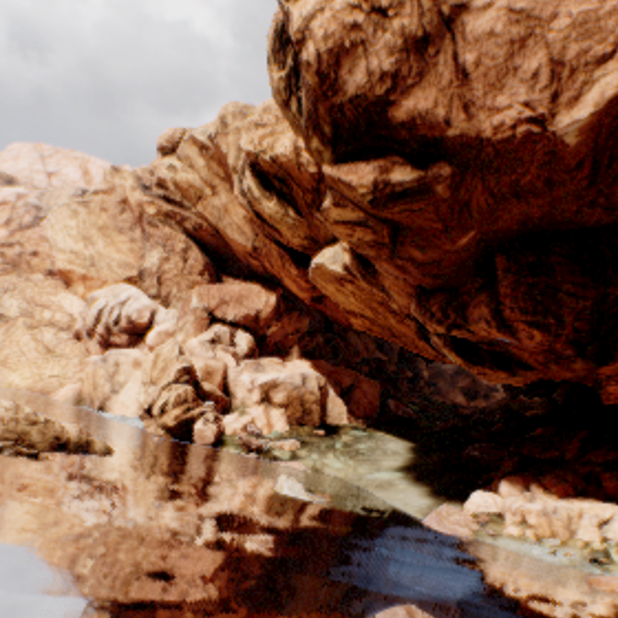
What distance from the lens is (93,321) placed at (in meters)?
78.1

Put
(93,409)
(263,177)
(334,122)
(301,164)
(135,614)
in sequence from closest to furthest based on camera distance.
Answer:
(135,614) < (334,122) < (301,164) < (263,177) < (93,409)

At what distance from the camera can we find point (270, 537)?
1250 inches

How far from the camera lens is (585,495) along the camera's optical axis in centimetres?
4629

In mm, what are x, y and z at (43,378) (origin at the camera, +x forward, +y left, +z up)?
(76016, 29354, -7890)

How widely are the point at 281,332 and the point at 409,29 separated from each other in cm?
4404

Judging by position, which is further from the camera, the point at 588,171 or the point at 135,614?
the point at 588,171

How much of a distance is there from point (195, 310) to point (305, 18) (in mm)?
37781

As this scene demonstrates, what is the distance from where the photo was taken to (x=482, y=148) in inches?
1437

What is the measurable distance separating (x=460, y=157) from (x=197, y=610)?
85.7 feet

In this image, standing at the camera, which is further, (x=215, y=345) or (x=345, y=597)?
(x=215, y=345)

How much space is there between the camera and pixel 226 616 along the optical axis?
20.2m

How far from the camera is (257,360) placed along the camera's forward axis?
2807 inches

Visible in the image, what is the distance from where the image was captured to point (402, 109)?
1468 inches

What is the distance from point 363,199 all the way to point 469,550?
20.3m

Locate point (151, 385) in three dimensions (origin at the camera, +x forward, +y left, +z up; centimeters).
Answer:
(6228, 1425, -705)

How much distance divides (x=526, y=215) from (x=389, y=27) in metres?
12.1

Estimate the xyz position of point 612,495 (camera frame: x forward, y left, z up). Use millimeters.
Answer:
(45902, -19815, -12429)

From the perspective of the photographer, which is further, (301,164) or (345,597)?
(301,164)

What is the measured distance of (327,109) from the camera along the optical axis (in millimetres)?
39600

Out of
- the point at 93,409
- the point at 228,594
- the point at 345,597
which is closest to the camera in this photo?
the point at 228,594

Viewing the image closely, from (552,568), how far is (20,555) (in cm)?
2923

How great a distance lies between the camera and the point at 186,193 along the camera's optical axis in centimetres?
8019
